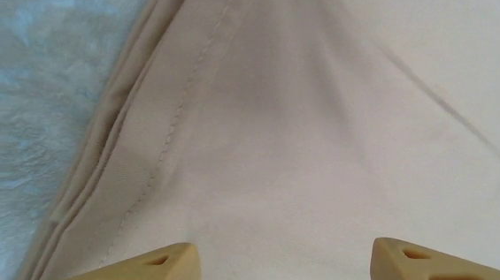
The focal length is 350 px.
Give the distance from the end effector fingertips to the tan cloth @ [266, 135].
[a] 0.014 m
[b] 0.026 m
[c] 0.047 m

[c]

